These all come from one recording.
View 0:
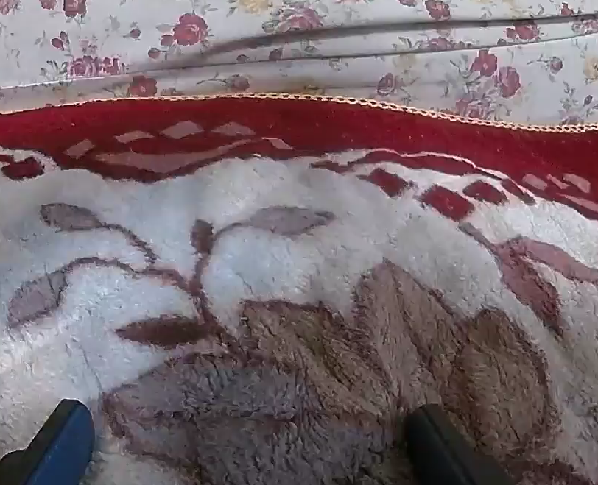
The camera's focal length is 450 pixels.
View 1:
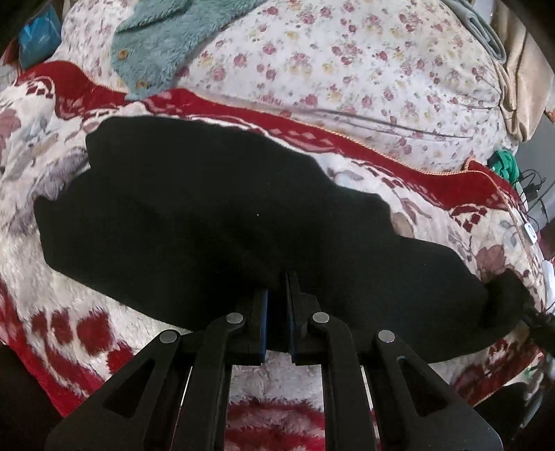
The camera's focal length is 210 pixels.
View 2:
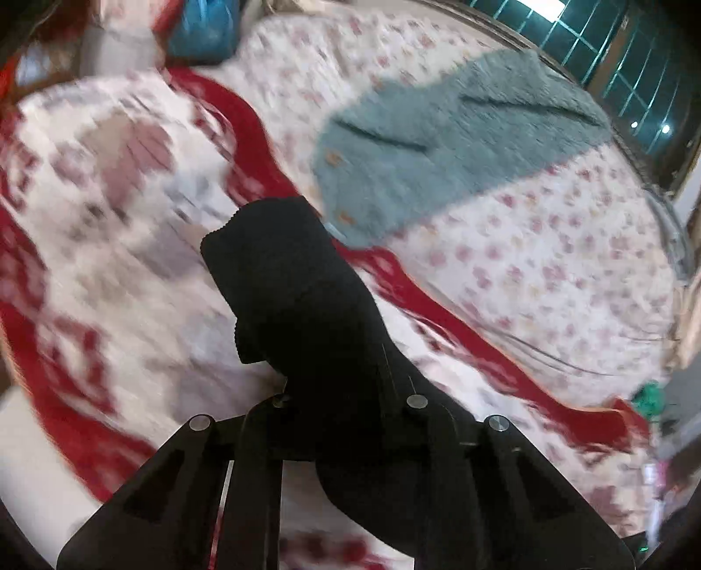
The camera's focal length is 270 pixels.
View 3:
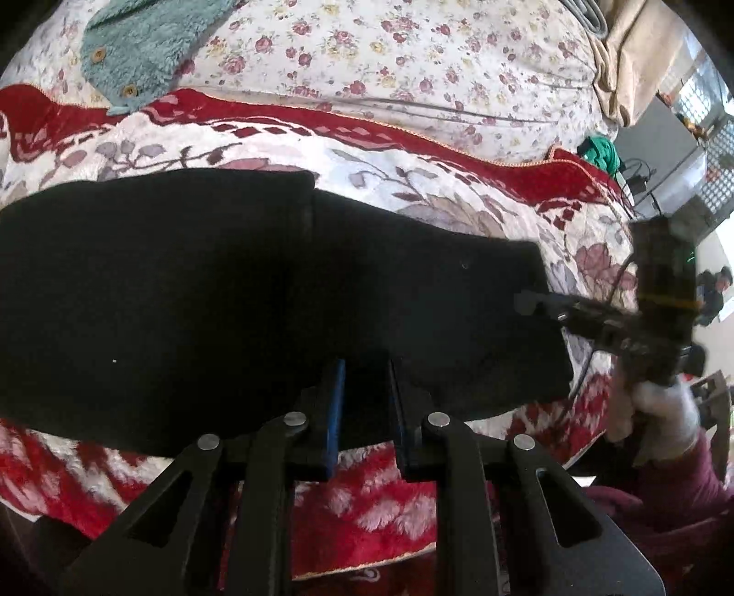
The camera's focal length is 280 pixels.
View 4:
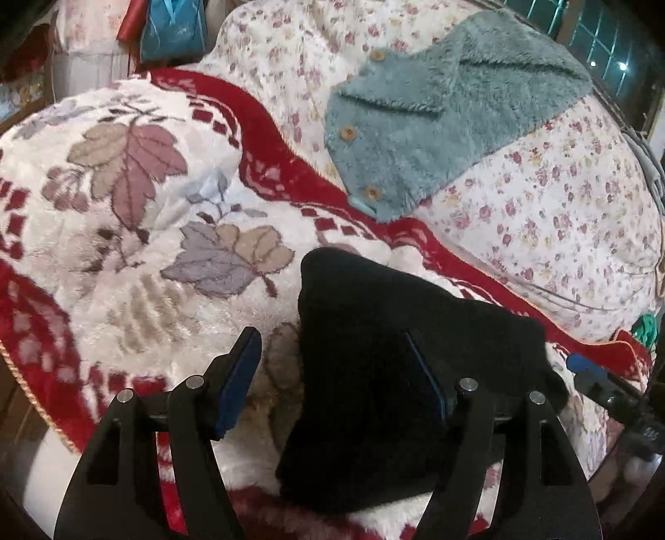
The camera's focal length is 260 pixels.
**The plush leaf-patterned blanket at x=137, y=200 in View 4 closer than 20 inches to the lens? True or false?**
True

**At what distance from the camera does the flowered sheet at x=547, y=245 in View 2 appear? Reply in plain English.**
The scene depth at the flowered sheet at x=547, y=245 in View 2 is 16.7 inches.

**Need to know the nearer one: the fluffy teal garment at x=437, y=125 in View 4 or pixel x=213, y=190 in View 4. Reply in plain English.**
In the depth comparison of the fluffy teal garment at x=437, y=125 in View 4 and pixel x=213, y=190 in View 4, the closer one is pixel x=213, y=190 in View 4.

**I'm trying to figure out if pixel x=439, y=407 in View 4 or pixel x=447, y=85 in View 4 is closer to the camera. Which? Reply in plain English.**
Checking pixel x=439, y=407 in View 4 against pixel x=447, y=85 in View 4, the one with less depth is pixel x=439, y=407 in View 4.

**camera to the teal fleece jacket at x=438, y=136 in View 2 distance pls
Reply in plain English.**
The estimated depth of the teal fleece jacket at x=438, y=136 in View 2 from the camera is 15.4 inches.

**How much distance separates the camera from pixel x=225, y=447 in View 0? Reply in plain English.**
The picture puts pixel x=225, y=447 in View 0 at a depth of 4.3 inches.

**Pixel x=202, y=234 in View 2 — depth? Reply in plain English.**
Relative to the camera, pixel x=202, y=234 in View 2 sits at a depth of 11.2 inches.

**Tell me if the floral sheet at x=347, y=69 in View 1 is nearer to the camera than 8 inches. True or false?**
False

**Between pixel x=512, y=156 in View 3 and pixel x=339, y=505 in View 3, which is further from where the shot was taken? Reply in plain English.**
When pixel x=339, y=505 in View 3 and pixel x=512, y=156 in View 3 are compared by camera distance, the farther is pixel x=512, y=156 in View 3.

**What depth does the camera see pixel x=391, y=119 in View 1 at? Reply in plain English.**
In camera coordinates, pixel x=391, y=119 in View 1 has a depth of 14.2 inches.

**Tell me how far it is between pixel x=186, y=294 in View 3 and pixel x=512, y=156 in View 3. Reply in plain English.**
The 3D distance between pixel x=186, y=294 in View 3 and pixel x=512, y=156 in View 3 comes to 24.2 inches.

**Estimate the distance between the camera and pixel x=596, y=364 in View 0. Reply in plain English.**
The distance between the lens and pixel x=596, y=364 in View 0 is 5.7 inches.

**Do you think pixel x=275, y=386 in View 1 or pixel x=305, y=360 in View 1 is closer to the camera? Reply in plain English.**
Depth-wise, of pixel x=275, y=386 in View 1 and pixel x=305, y=360 in View 1, the nearer is pixel x=305, y=360 in View 1.

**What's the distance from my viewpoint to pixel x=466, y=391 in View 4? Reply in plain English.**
Pixel x=466, y=391 in View 4 lies at roughly 2.7 inches from the camera.

